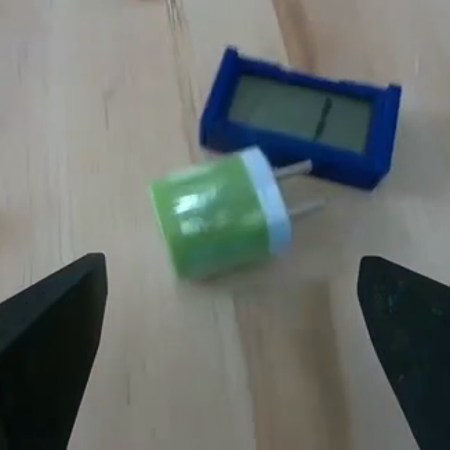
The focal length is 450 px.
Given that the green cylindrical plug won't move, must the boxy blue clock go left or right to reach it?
Left
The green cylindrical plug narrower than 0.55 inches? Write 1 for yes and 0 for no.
0
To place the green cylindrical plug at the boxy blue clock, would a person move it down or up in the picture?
Up
